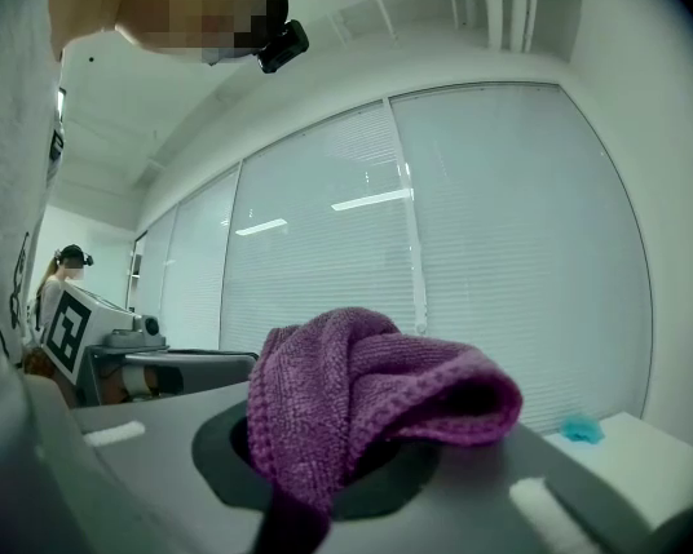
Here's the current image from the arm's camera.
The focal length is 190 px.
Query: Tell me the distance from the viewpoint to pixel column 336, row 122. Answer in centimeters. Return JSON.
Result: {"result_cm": 99.8}
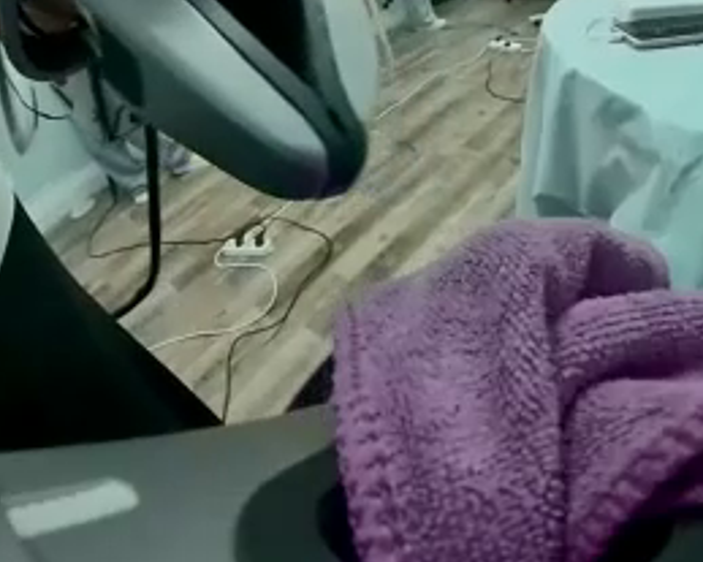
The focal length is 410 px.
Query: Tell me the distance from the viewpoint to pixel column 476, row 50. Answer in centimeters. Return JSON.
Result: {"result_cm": 228.7}
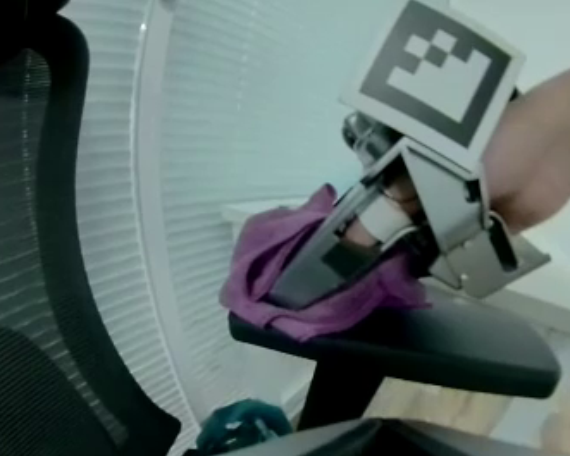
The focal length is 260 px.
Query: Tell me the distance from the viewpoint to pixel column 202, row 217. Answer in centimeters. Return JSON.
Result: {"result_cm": 50.0}
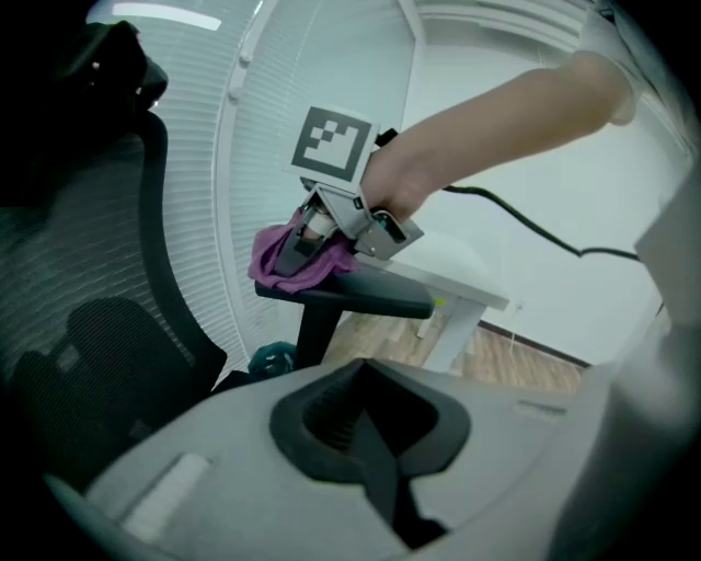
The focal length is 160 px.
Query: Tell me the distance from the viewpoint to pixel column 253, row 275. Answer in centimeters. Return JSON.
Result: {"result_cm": 17.6}
